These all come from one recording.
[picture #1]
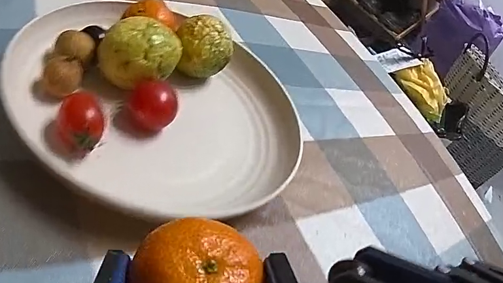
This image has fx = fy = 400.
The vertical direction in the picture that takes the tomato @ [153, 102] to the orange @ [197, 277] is down.
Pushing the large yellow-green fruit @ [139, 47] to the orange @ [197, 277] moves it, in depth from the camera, closer
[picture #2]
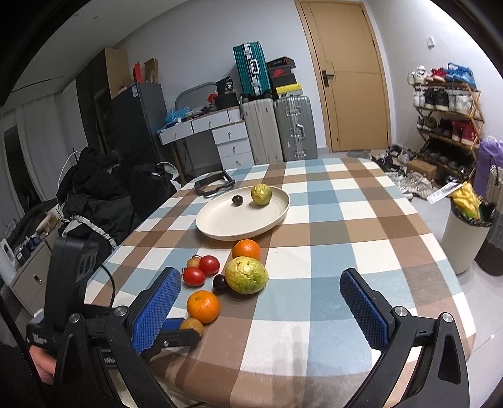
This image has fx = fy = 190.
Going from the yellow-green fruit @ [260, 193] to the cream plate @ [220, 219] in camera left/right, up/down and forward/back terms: 87 mm to the left, 56 mm down and 11 mm forward.
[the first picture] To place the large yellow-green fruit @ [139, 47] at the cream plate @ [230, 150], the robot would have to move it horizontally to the right in the image.
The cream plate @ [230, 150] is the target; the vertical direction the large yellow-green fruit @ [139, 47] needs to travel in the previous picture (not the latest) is down.
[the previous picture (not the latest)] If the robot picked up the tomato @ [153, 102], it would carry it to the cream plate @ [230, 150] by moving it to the right in the frame.
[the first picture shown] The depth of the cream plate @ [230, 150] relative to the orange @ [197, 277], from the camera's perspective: farther.
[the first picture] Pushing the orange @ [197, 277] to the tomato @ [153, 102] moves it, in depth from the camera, farther
